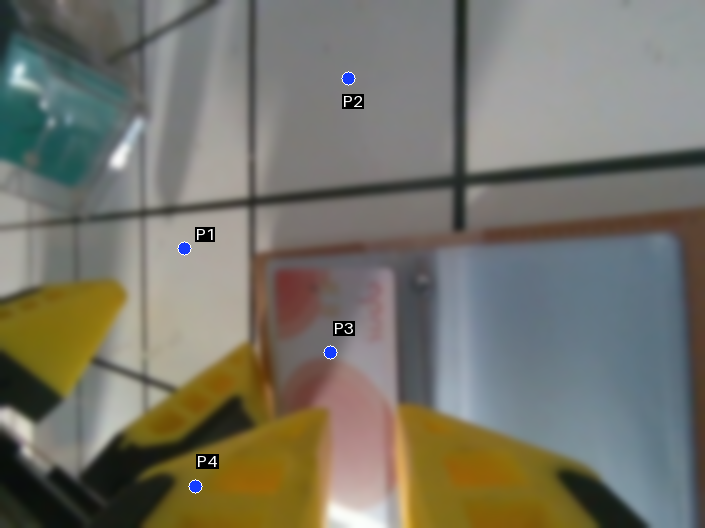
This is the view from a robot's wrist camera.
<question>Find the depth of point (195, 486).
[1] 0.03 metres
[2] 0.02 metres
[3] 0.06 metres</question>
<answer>[3]</answer>
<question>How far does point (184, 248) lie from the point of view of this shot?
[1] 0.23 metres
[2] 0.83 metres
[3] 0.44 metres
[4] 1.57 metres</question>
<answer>[1]</answer>
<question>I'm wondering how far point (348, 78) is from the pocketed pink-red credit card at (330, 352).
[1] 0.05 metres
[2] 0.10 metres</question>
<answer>[2]</answer>
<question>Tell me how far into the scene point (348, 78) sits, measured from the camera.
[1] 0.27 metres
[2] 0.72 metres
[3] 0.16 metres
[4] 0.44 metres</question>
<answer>[3]</answer>
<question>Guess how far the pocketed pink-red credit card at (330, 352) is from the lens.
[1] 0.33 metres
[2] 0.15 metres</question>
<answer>[2]</answer>
